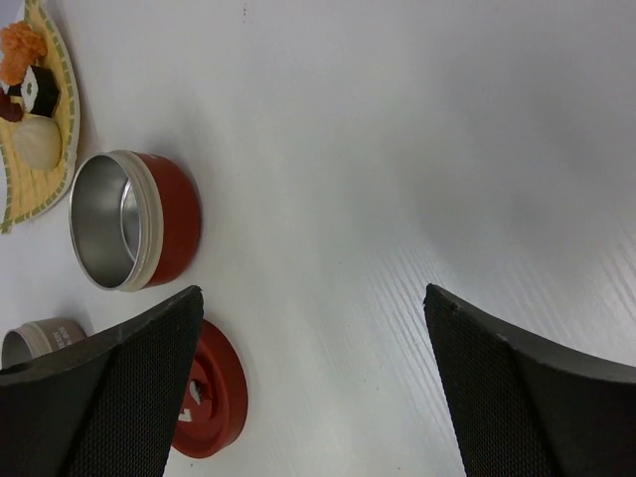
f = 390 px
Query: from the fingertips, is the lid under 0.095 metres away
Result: no
